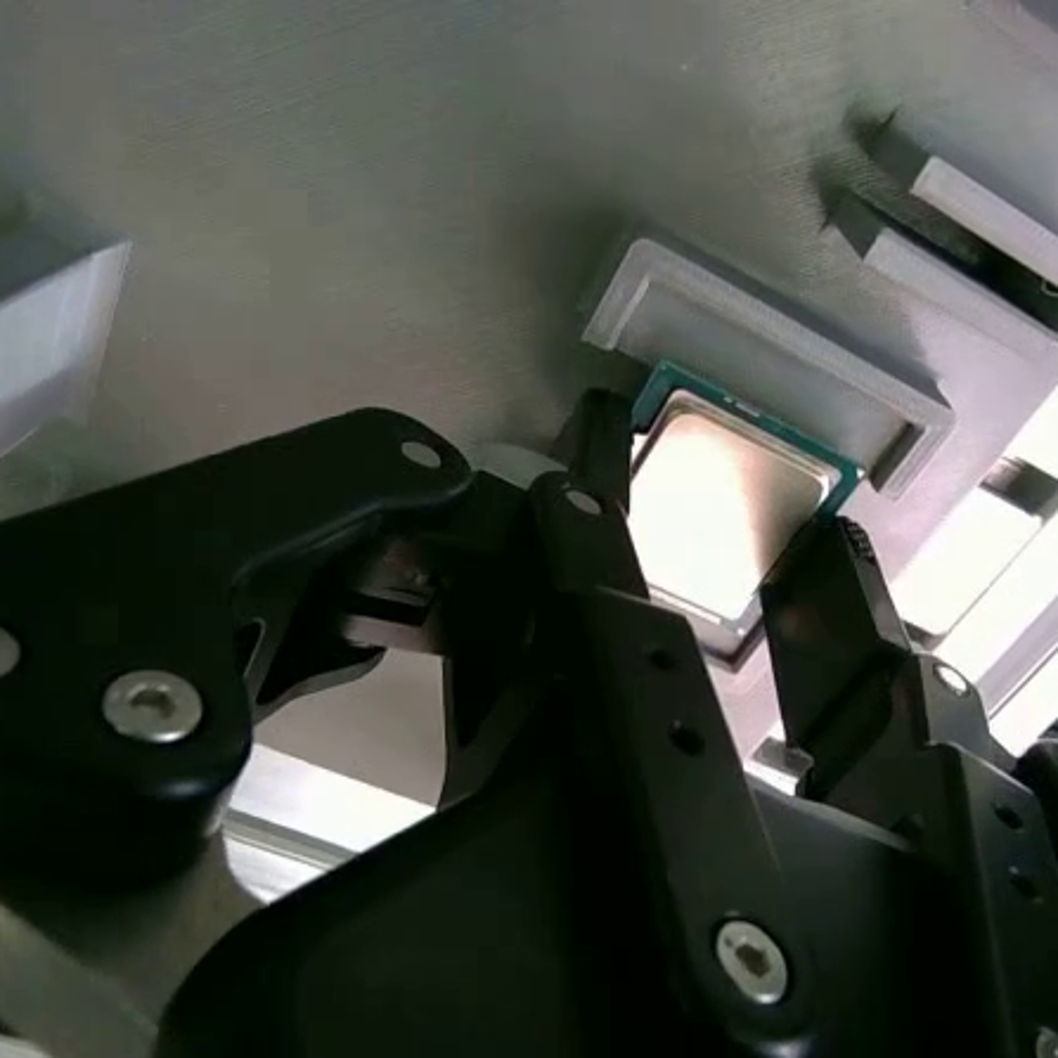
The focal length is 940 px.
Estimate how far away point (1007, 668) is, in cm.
19.7
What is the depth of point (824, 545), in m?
0.154
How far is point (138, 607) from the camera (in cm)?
7.3
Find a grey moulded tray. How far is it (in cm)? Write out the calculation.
Pixel: (673, 306)
Edge pixels: (608, 279), (937, 448)
Span in pixels = √((937 - 608)² + (448 - 279)²) = 370 px
Actual span ≈ 5.8 cm
Depth = focal length · actual span / span in pixels = 940 · 5.8 / 370 = 14.7 cm
